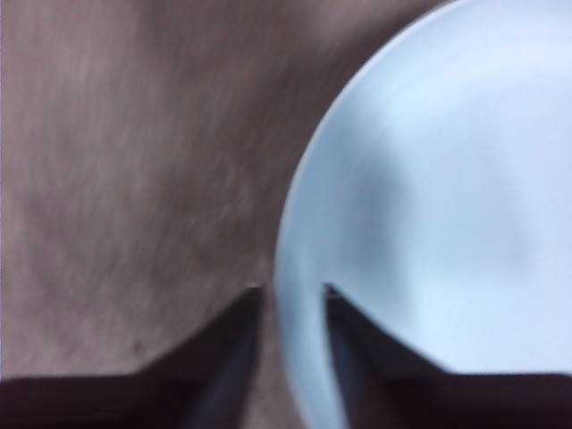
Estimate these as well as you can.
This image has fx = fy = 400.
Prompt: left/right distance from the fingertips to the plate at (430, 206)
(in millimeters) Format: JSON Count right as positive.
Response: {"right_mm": 52}

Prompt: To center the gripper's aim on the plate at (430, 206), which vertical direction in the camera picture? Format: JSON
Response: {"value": "up"}

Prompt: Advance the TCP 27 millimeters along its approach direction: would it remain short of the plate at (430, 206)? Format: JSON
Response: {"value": true}

